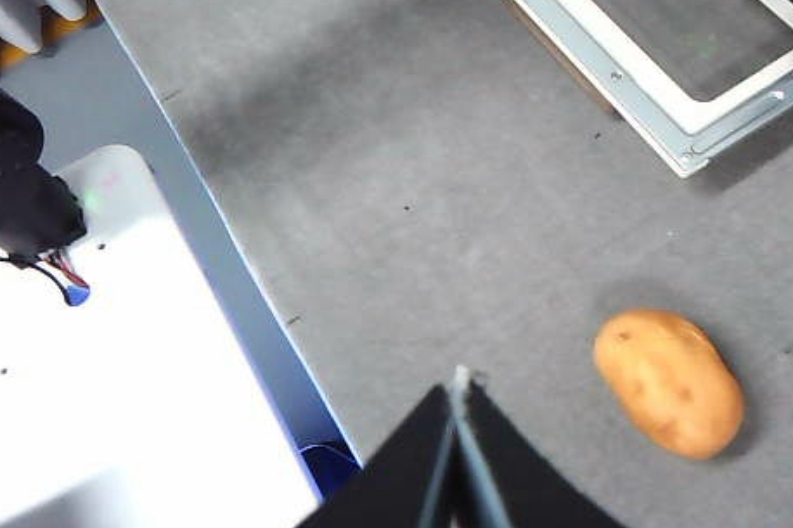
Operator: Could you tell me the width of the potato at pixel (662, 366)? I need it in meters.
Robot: ~0.059 m
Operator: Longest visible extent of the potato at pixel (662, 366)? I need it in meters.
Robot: ~0.090 m
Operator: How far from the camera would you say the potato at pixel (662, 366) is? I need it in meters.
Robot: ~0.425 m
